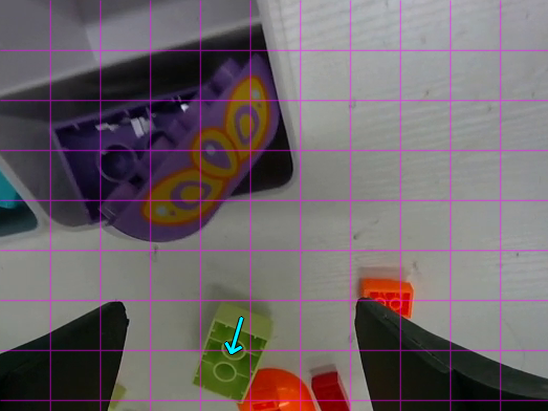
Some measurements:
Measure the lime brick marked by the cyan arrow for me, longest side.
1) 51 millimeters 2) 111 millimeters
1) 51 millimeters

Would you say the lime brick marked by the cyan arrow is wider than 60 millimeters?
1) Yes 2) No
2) No

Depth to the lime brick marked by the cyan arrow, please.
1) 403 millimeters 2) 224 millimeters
2) 224 millimeters

